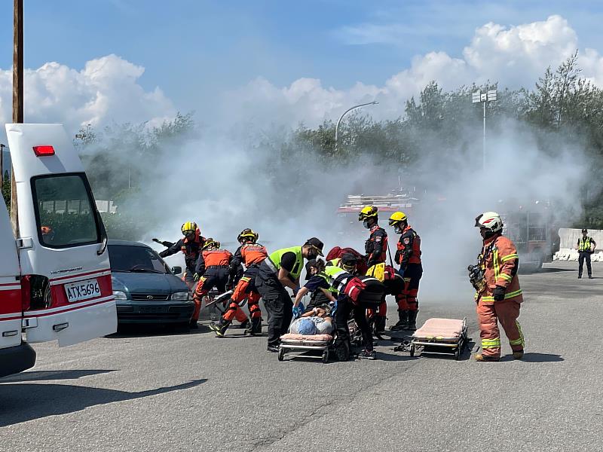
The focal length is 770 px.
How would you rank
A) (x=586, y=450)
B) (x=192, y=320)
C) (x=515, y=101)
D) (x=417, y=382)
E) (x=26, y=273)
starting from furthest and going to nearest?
1. (x=515, y=101)
2. (x=192, y=320)
3. (x=417, y=382)
4. (x=26, y=273)
5. (x=586, y=450)

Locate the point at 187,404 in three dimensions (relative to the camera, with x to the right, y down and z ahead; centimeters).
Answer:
(-100, 155, 668)

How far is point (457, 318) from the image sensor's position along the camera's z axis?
45.6 ft

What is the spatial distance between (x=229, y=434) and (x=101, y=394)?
201cm

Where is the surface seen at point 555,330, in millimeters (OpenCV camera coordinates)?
(4004, 1643, 12070)

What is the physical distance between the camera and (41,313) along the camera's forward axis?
6590 millimetres

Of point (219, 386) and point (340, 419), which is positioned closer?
point (340, 419)

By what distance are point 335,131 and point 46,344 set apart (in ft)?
77.5

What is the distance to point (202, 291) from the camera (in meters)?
12.5

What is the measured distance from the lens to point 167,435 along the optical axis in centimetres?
563

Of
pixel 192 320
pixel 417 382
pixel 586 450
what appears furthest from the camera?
pixel 192 320

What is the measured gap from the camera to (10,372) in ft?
20.7

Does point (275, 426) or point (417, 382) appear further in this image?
point (417, 382)

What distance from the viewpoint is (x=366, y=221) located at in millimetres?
11977

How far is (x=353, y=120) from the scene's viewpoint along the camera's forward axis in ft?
120

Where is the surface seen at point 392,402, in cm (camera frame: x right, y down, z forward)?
(82, 159, 689)

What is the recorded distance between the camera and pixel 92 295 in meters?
7.06

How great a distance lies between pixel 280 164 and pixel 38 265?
66.4 ft

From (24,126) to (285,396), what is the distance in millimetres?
3383

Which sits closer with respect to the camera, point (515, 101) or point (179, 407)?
point (179, 407)

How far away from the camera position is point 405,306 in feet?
39.4

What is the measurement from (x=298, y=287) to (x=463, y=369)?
2.55 meters

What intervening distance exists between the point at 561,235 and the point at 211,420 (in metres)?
42.1
